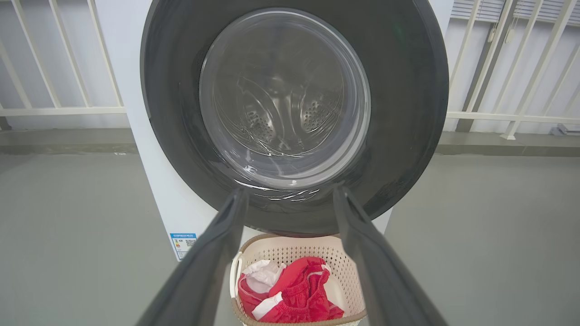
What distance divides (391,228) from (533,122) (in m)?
1.318

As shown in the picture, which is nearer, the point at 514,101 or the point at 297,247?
the point at 297,247

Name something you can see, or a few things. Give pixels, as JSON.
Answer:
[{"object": "perforated steel drum", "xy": [281, 113]}]

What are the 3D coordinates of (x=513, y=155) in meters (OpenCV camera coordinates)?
(1.387, -0.109, 1.327)

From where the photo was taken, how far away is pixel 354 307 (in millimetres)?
520

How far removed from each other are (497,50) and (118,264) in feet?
6.169

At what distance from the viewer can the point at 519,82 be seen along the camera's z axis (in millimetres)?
1180

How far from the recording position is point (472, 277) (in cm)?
65.2

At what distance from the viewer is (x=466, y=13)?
101.9cm

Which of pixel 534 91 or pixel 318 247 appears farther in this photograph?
pixel 534 91

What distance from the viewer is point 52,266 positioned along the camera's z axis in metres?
0.540

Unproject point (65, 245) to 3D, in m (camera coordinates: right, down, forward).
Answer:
(-0.646, 0.209, 0.596)

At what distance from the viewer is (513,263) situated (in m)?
0.713

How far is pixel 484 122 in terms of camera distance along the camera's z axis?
4.376 feet

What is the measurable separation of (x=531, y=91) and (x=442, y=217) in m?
1.021

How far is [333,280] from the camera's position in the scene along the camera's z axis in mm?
589

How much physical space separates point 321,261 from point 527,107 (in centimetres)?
160.8

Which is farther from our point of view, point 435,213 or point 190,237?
point 435,213
